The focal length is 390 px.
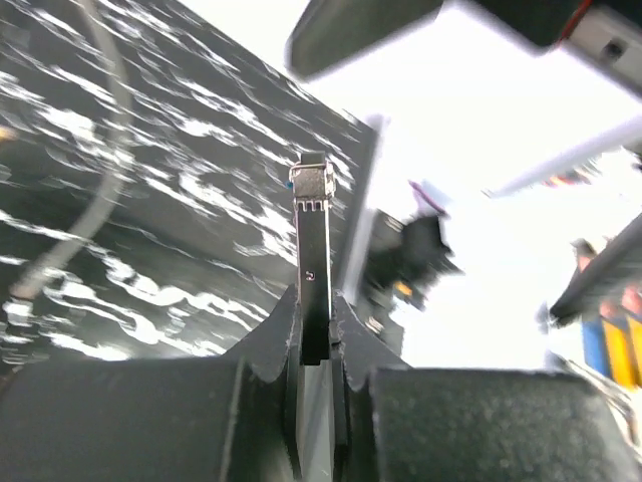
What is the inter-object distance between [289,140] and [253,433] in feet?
1.834

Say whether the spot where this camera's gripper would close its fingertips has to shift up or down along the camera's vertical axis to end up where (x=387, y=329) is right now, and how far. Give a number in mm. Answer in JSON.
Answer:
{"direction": "down", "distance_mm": 104}

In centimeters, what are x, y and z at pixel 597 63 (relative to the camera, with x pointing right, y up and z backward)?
(8.7, 5.7, -12.2)

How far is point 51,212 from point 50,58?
0.185 metres

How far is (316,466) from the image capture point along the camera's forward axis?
450mm

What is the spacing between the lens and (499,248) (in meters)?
0.788

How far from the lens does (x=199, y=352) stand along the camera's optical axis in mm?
422

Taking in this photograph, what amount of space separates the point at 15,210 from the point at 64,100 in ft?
0.453

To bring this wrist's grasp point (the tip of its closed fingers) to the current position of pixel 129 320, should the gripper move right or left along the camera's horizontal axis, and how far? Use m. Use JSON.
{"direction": "left", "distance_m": 0.194}

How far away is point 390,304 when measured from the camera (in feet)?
1.907

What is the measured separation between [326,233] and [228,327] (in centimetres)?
37.4

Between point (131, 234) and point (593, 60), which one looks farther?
point (131, 234)

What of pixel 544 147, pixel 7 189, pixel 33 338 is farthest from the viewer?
pixel 544 147

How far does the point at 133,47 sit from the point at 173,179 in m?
0.185

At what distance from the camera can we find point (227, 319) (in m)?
0.450

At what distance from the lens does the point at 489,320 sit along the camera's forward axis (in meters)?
0.700

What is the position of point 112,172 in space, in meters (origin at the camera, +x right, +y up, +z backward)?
(-0.233, 0.081, -0.432)

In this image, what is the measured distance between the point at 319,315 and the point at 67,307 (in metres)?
0.360

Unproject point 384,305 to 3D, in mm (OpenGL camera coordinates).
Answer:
(91, -90, -575)

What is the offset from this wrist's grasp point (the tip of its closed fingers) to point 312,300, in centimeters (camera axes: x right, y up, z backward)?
(-0.1, 0.4, 4.2)

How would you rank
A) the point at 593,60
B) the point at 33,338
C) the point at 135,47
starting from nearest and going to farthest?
1. the point at 593,60
2. the point at 33,338
3. the point at 135,47

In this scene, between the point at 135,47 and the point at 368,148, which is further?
the point at 368,148

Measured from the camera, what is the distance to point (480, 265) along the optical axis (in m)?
0.737

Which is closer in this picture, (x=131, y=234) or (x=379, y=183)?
(x=131, y=234)

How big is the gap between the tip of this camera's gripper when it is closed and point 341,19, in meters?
0.092

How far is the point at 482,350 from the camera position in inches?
26.19

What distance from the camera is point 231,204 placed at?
0.498 metres
